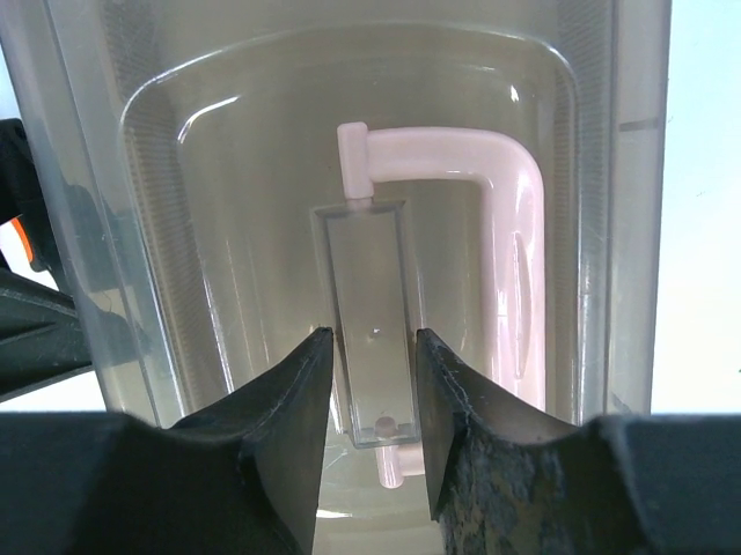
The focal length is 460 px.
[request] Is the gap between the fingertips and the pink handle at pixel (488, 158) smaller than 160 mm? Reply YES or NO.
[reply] YES
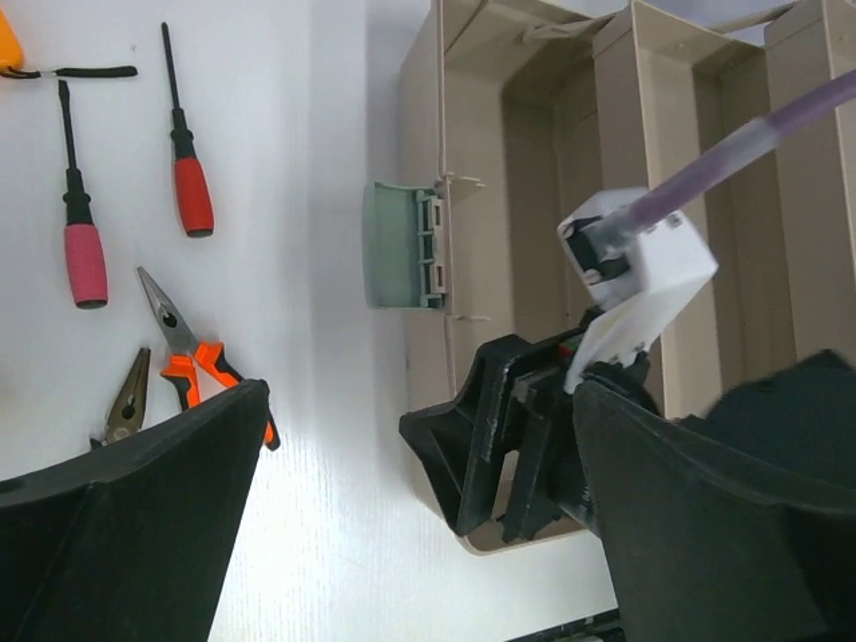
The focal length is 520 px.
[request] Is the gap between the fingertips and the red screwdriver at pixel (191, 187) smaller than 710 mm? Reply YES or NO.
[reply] YES
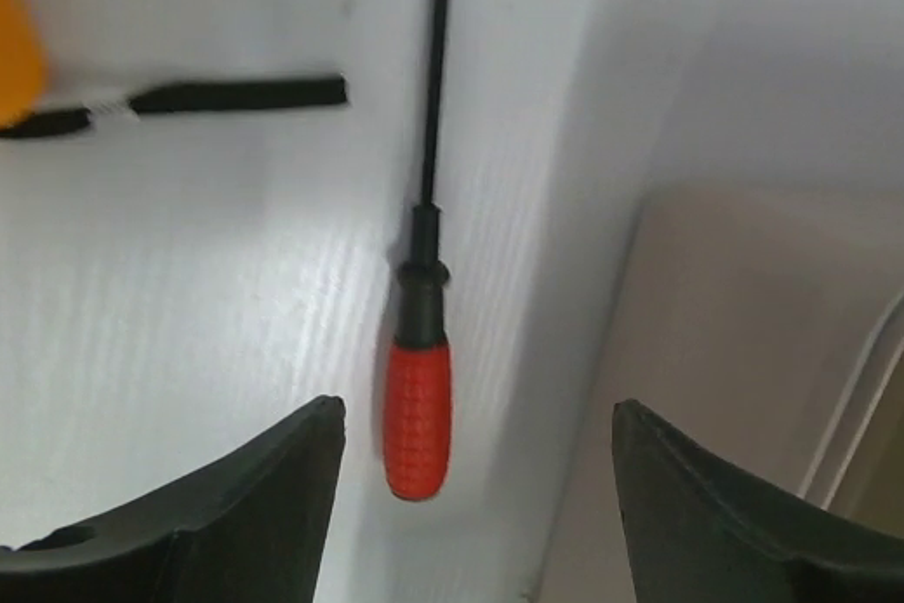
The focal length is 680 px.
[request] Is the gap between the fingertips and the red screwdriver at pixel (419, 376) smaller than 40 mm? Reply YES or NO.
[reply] NO
